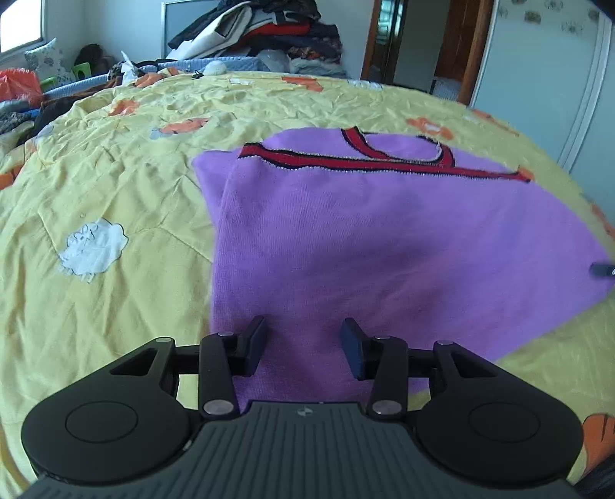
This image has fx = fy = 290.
The camera depth at the yellow bedspread near (115, 191) is 9 inches.
The purple garment near (384, 238) has a depth from the camera of 8 inches.
The camera depth at the surface at (138, 166) is 10 inches.
In camera coordinates, the surface at (317, 234) has a depth of 8 inches.
